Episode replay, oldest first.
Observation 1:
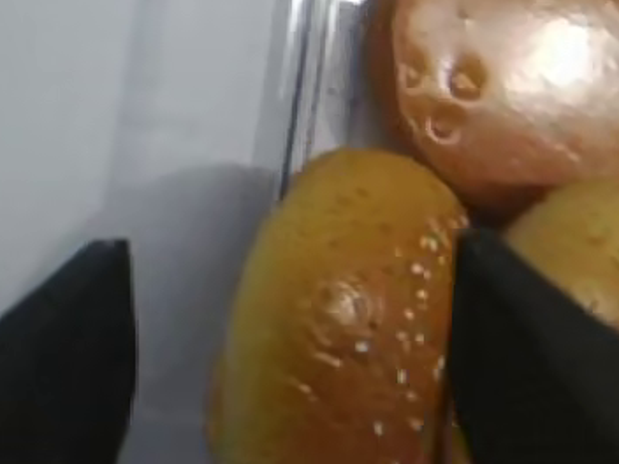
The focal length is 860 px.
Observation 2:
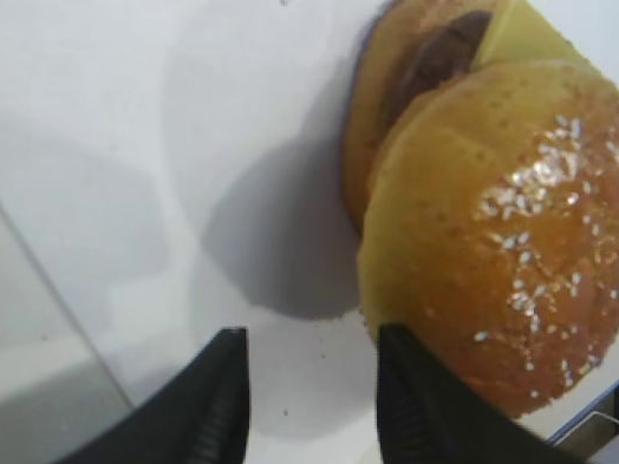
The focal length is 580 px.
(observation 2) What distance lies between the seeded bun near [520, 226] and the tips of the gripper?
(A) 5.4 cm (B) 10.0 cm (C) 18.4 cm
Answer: A
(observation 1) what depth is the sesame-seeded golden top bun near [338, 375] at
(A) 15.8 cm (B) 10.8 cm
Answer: A
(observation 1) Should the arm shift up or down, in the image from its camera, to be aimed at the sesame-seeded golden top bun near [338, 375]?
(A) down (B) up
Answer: A
